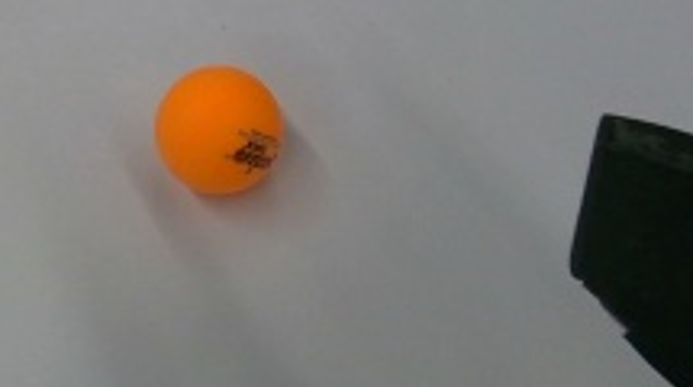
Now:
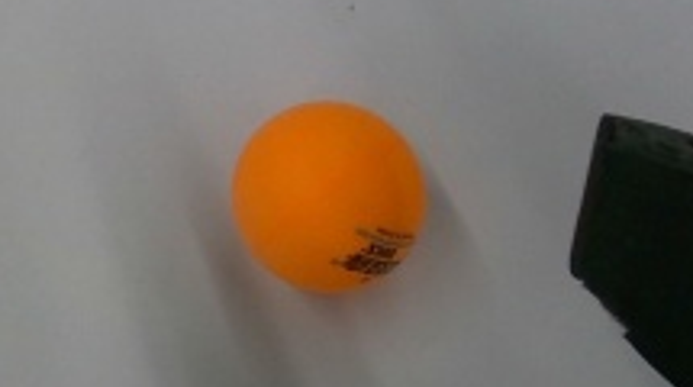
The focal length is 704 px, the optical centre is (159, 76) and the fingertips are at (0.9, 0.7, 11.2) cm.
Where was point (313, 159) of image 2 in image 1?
[201, 96]
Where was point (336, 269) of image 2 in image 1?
[229, 162]
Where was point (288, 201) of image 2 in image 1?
[188, 127]
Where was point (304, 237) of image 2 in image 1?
[203, 144]
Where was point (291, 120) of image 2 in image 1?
[185, 81]
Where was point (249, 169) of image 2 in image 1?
[162, 117]
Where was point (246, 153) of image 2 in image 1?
[160, 109]
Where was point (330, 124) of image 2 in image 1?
[212, 74]
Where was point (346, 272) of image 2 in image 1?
[236, 165]
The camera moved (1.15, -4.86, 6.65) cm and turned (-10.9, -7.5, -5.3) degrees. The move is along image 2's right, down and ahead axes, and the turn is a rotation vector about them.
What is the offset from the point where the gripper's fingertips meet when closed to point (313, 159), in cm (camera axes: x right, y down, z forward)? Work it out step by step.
Match in image 1: (201, 96)
Lens distortion: small
With the camera's turn undone = (201, 96) rotated by (10.9, 7.5, 5.3) degrees = (300, -31)
Disparity in y = -31 − 159 = -190 px
Pixels from centre = -31 − 76 = -107 px
Depth = (focal length × move down − pixels from centre × move ahead) ÷ disparity = (704 × (-4.86) − (-107) × 6.65) ÷ (-190) = (-3421.44 − (-711.55)) ÷ (-190) = -2709.89 ÷ (-190) = 14.3 cm
Right of the camera = (x − centre x) × depth ÷ focal length = (313 − 159) × 14.3 ÷ 704 = 3.1 cm
Down from the camera = (y − centre y) × depth ÷ focal length = (159 − 76) × 14.3 ÷ 704 = 1.7 cm
Offset = (right, down, depth) − fingertips = (3.1, 1.7, 14.3) − (0.9, 0.7, 11.2) = (2.2, 1.0, 3.1) cm
Would closing now pinch that exact spot? no
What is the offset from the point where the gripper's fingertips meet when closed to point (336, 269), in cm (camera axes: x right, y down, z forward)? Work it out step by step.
Match in image 1: (229, 162)
Lens distortion: small
With the camera's turn undone = (229, 162) rotated by (10.9, 7.5, 5.3) degrees = (321, 38)
Disparity in y = 38 − 269 = -231 px
Pixels from centre = 38 − 76 = -38 px
Depth = (focal length × move down − pixels from centre × move ahead) ÷ disparity = (704 × (-4.86) − (-38) × 6.65) ÷ (-231) = (-3421.44 − (-252.7)) ÷ (-231) = -3168.74 ÷ (-231) = 13.7 cm
Right of the camera = (x − centre x) × depth ÷ focal length = (336 − 159) × 13.7 ÷ 704 = 3.4 cm
Down from the camera = (y − centre y) × depth ÷ focal length = (269 − 76) × 13.7 ÷ 704 = 3.8 cm
Offset = (right, down, depth) − fingertips = (3.4, 3.8, 13.7) − (0.9, 0.7, 11.2) = (2.5, 3.1, 2.5) cm
Would closing now pinch that exact spot? no
